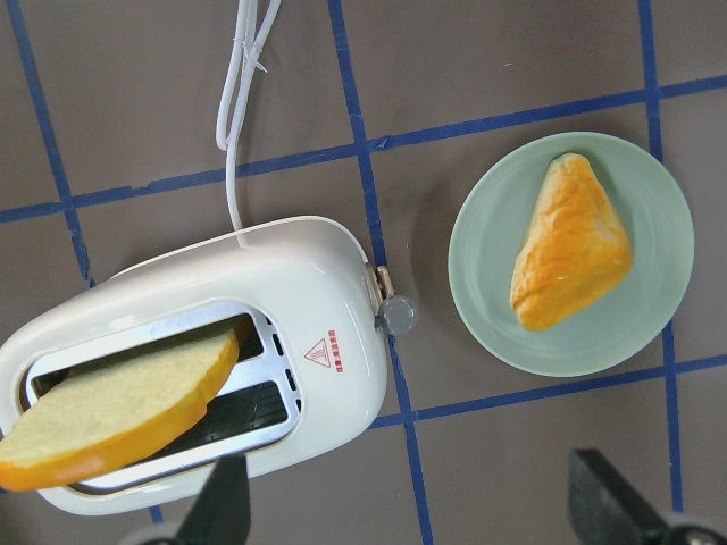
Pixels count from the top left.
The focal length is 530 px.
The estimated distance from the toaster at (308, 295) to the knob at (398, 315) is 6 centimetres.
Looking at the toaster at (308, 295) and the point at (354, 508), what sits nearer the lens is the toaster at (308, 295).
From the lens, the point at (554, 44) is about 41 centimetres away.
In this image, the depth of the knob at (398, 315) is roughly 31 centimetres.
From the viewpoint of this photo, the point at (676, 126) is 43 centimetres away.
Checking the point at (645, 69) against the point at (41, 412), the one with less depth is the point at (41, 412).
